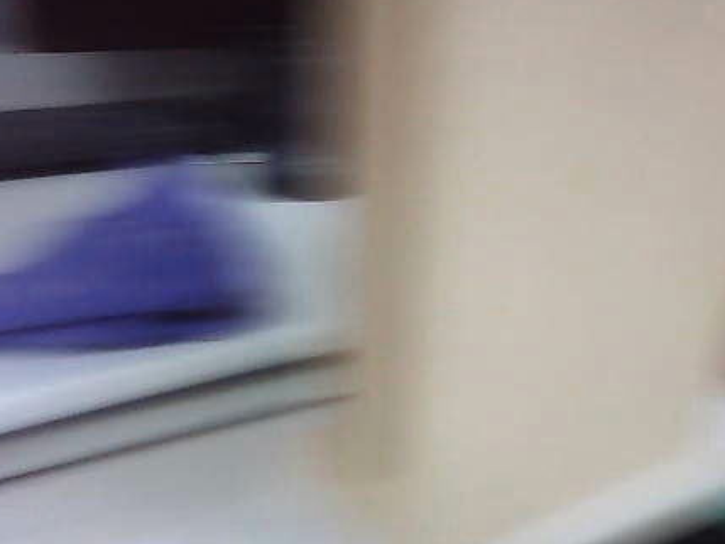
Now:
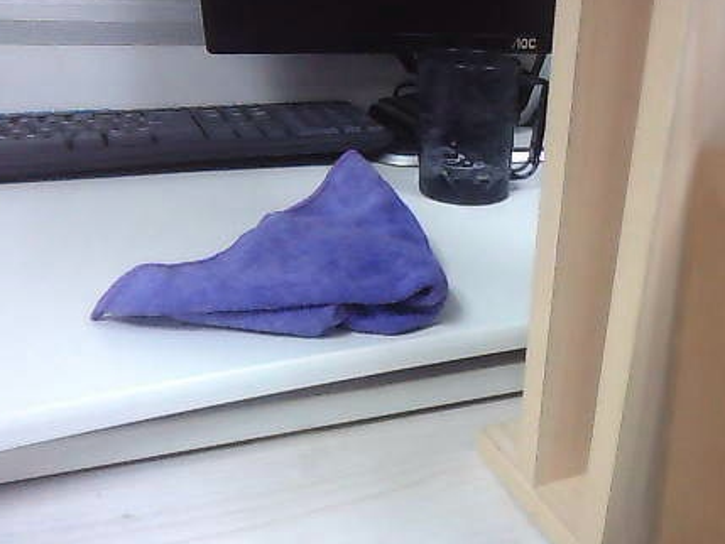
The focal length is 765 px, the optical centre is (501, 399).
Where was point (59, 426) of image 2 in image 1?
out of view
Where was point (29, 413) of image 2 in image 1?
out of view
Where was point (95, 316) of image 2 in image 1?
out of view
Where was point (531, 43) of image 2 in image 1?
hidden
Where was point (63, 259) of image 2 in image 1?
out of view
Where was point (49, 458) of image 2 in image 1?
out of view
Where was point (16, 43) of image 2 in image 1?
out of view
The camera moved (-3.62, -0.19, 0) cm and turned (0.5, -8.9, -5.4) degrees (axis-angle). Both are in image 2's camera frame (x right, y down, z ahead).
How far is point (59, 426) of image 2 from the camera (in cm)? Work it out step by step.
In image 1: out of view, so can't triangulate
Depth by eye ≈ 32.7 cm
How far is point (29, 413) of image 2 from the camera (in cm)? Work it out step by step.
In image 1: out of view, so can't triangulate
Depth by eye ≈ 32.0 cm
